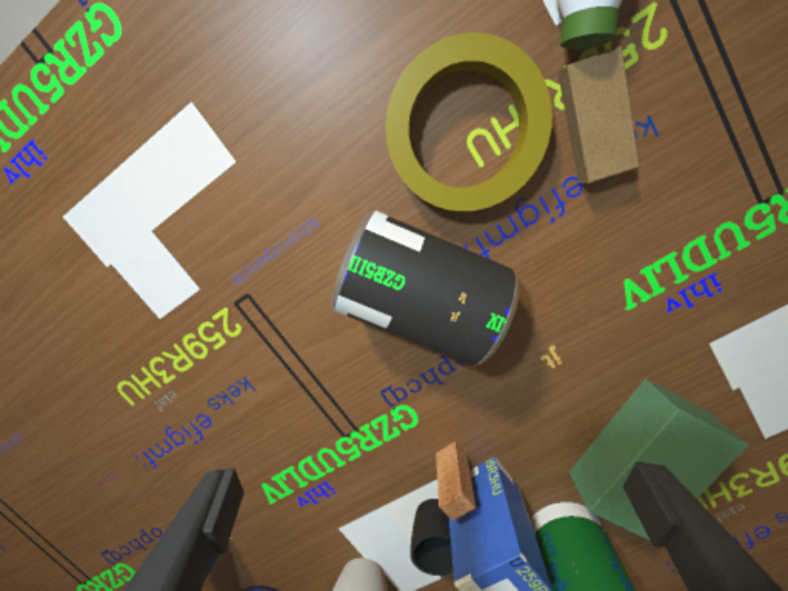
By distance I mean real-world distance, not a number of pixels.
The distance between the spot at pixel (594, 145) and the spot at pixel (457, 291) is 13cm.
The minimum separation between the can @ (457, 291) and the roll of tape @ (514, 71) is 2cm.
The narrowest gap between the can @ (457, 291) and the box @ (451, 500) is 10cm.
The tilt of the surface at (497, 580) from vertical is 90 deg.
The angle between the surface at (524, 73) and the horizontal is 0 deg.
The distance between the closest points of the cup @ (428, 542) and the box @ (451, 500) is 3cm.
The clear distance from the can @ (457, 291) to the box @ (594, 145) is 8cm.
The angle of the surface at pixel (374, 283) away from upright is 88 deg.
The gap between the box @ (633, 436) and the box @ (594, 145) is 17cm.
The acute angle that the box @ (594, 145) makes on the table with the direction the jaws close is 73 deg.
